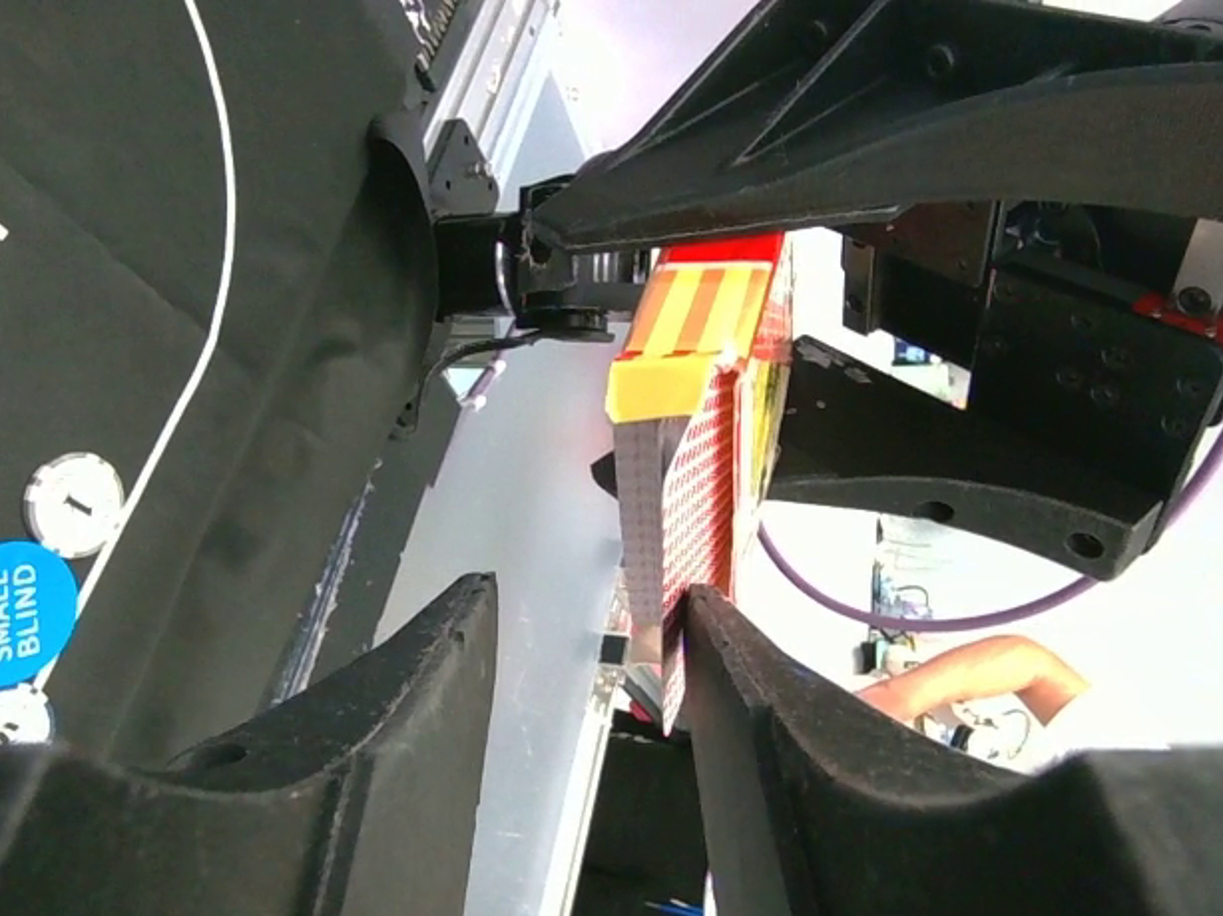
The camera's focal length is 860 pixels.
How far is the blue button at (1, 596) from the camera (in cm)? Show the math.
True span ≈ 5.0 cm
Opposite edges: (1, 542), (1, 686)
Span in the image = 686 − 542 = 144 px
Distance from the camera = focal length × true span / span in the image = 860 × 5.0 / 144 = 29.9 cm
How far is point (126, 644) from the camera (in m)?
0.348
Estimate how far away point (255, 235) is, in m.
0.402
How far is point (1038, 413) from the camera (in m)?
0.197
